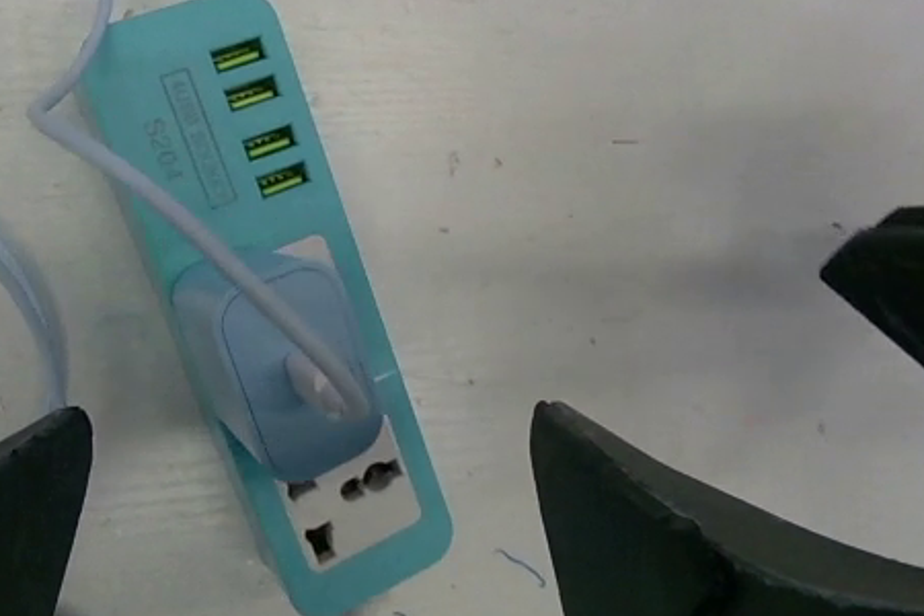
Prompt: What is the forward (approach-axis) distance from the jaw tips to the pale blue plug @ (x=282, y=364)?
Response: 1.7 centimeters

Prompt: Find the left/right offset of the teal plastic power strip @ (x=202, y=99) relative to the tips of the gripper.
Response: 2.7 centimeters to the left

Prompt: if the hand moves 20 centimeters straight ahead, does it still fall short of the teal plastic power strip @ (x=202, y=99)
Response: No

